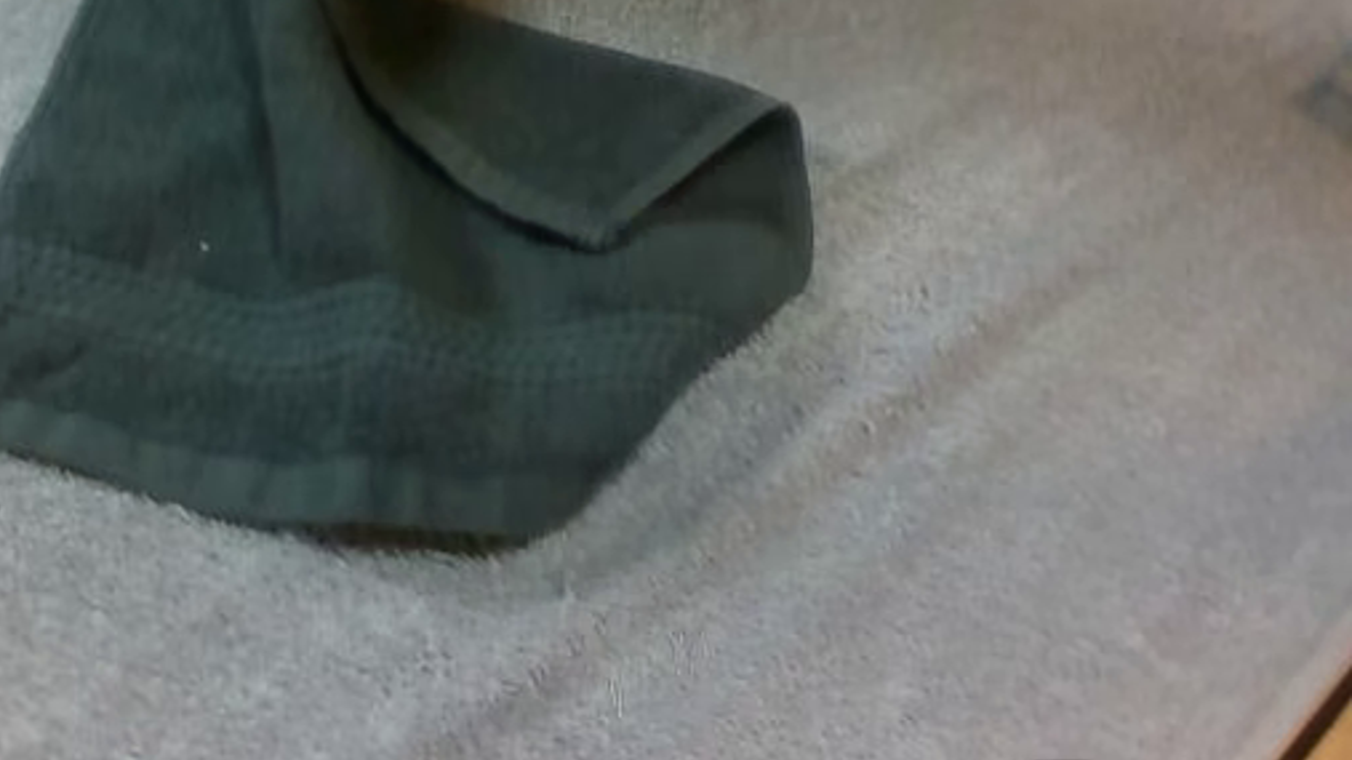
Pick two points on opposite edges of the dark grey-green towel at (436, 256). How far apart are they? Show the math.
Physical span ≈ 21.9 cm
Edge pixels: (50, 80), (695, 375)
Span in the image = sqrt((695 - 50)^2 + (375 - 80)^2) = 709 px
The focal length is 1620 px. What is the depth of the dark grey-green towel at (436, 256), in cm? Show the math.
Distance from the camera = focal length * physical span / span in the image = 1620 * 21.9 / 709 = 50.0 cm
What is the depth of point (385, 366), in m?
0.459
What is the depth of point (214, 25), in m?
0.523
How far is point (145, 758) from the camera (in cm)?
38.6
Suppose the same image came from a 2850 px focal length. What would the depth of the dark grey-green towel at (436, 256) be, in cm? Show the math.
Distance from the camera = focal length * physical span / span in the image = 2850 * 21.9 / 709 = 88.0 cm
